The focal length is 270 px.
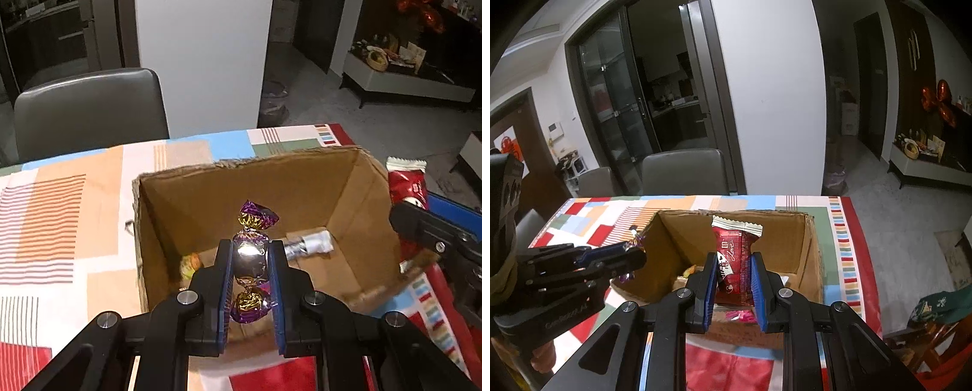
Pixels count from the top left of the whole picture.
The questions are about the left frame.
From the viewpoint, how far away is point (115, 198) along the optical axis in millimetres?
375

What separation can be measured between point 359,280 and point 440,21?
2492mm

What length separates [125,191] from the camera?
1.267 ft

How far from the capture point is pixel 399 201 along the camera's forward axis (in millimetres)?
127

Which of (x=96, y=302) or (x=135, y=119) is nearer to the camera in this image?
(x=96, y=302)

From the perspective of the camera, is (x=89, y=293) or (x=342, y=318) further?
(x=89, y=293)

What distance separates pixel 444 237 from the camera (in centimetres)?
9.7

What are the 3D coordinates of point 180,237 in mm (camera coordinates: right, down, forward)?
(-67, 47, 284)

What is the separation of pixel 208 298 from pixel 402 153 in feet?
6.582

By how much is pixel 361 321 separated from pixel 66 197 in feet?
1.450

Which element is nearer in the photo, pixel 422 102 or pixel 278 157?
pixel 278 157

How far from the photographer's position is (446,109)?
2316 millimetres

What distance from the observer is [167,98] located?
3.910 feet

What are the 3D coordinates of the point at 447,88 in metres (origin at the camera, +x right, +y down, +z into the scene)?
(2.176, -1.099, 1.993)

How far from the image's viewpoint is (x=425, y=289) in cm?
29.9

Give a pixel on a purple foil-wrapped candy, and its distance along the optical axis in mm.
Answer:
(252, 259), 110 mm

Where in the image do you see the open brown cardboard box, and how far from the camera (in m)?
(254, 185), 0.253 m

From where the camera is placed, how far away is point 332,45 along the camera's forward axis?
2.216 m

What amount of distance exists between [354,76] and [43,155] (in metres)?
2.264
